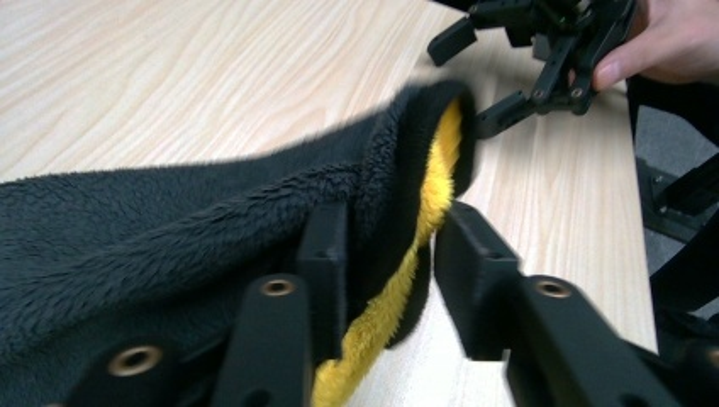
Query: In this picture, how far from the camera is the spot at pixel (170, 301)? In cm, please.
Result: around 12.6 cm
Query: Verify: the spot at pixel (312, 206) has smaller depth from the camera than the spot at pixel (177, 146).
Result: yep
Query: Which of the two, the spot at pixel (46, 109) or the spot at pixel (406, 299), is further from the camera?
Result: the spot at pixel (46, 109)
Query: What's the camera's distance to the spot at pixel (39, 333)? In cm, please.
Result: around 11.3 cm
Query: What distance separates the spot at pixel (312, 206) from the spot at pixel (177, 146)? In cm, please.
Result: around 16.0 cm
Query: Checking: how far is the spot at pixel (183, 204) from my camera right now? In cm, please.
Result: around 18.5 cm
